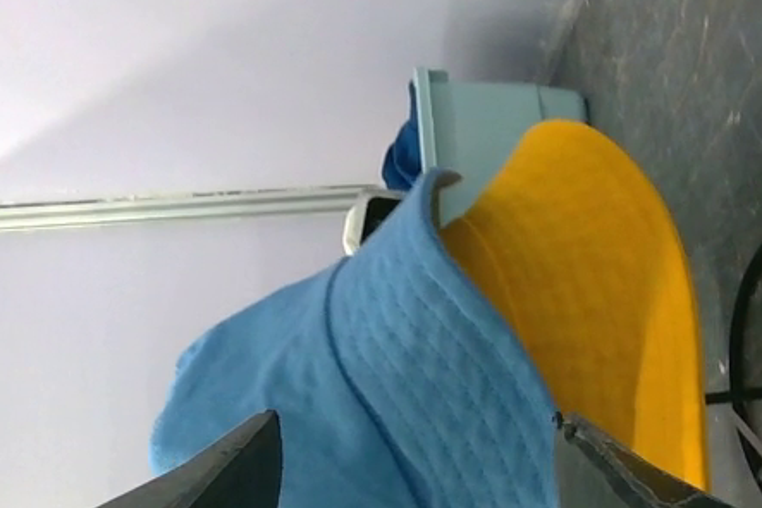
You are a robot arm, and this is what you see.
Question: Which side of the gripper, left or right, faces toward the yellow brim in the camera image?
Answer: Right.

Question: Between the yellow brim and the image centre, which has the smaller pixel x-coordinate, the centre or the object?
Answer: The centre.

